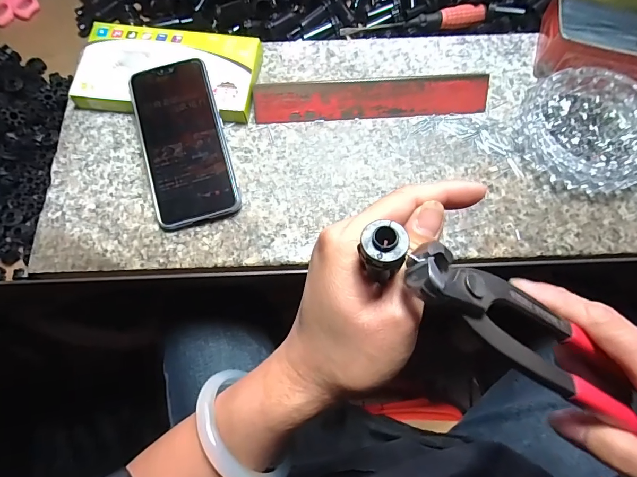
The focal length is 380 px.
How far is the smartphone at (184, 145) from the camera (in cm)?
35.0
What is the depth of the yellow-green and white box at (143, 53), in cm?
38.7
